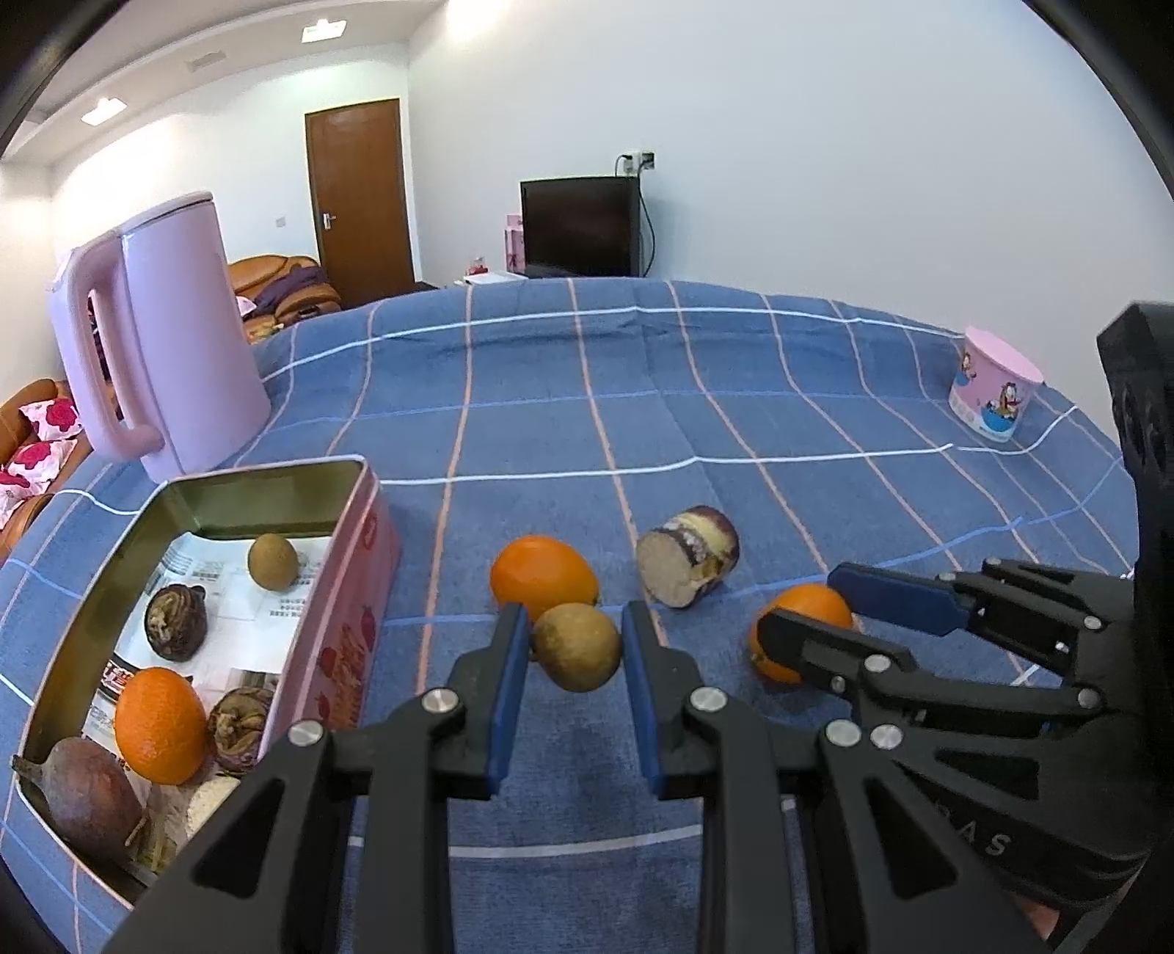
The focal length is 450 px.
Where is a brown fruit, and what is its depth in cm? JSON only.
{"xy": [577, 647], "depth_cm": 11.2}
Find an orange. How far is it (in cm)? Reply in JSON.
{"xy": [542, 577], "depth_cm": 15.7}
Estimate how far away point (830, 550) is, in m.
0.20
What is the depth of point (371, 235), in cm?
329.8
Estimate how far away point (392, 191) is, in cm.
316.4
